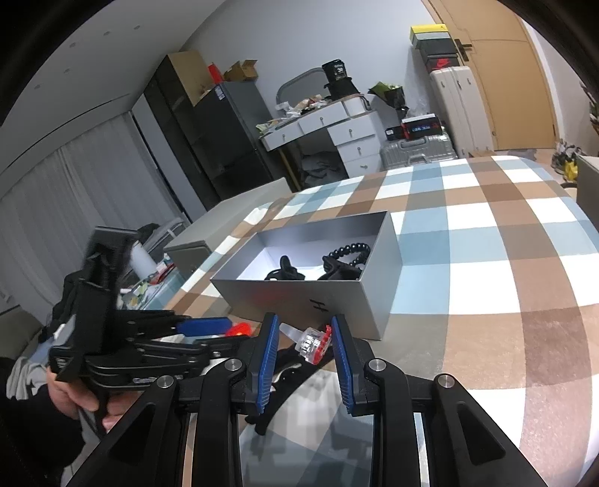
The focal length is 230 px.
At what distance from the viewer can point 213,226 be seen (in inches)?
23.75

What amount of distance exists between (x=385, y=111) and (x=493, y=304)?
6.503 ft

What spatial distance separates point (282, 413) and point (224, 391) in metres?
0.116

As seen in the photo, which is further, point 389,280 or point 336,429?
point 389,280

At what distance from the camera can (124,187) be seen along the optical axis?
2.371m

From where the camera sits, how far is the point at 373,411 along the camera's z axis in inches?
2.46

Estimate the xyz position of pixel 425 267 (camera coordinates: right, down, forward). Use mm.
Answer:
(119, 7, 209)

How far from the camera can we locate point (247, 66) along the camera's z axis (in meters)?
1.664

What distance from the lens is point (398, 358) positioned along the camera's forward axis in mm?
148

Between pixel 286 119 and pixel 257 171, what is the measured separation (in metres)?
0.590

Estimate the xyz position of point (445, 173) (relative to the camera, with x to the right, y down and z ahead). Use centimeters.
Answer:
(26.5, -16.5, 36.0)

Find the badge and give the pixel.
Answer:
[240,330]

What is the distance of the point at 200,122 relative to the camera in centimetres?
188.1

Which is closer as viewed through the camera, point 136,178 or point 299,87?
point 299,87

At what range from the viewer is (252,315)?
0.248 meters

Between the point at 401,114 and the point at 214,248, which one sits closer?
the point at 214,248

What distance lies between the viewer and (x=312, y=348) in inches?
4.63

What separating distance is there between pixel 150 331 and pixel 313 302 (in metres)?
0.154
